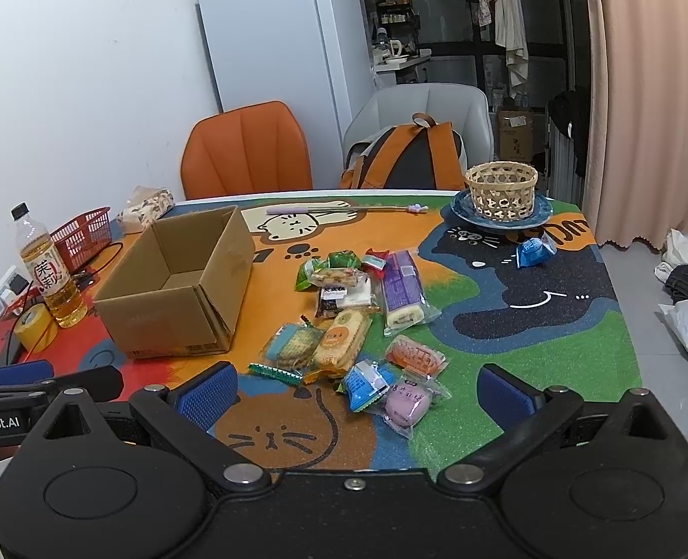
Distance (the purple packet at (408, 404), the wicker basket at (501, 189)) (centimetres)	34.3
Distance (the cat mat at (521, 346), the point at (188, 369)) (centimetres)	37.4
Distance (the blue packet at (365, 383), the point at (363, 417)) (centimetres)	3.5
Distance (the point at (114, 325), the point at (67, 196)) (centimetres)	73.7
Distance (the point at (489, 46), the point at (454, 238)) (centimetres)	305.3
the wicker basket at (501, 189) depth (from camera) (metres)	0.490
